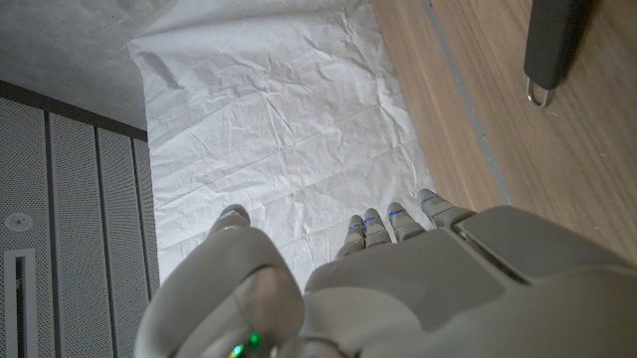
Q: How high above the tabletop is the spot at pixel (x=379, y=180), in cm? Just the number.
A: 11.5
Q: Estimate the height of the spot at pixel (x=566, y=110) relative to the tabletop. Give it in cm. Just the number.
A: 0.0
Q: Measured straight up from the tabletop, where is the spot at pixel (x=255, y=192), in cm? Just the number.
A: 45.3
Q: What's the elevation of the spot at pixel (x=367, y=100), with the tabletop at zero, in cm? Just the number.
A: 8.6
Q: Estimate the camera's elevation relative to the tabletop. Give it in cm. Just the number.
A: 14.5
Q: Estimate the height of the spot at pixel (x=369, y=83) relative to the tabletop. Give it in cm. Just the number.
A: 6.7
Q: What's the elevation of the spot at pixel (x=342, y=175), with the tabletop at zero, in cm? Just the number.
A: 20.1
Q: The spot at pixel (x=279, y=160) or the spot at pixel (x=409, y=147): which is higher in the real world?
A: spot at pixel (x=279, y=160)
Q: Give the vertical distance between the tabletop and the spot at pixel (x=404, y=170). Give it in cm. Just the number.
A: 5.2
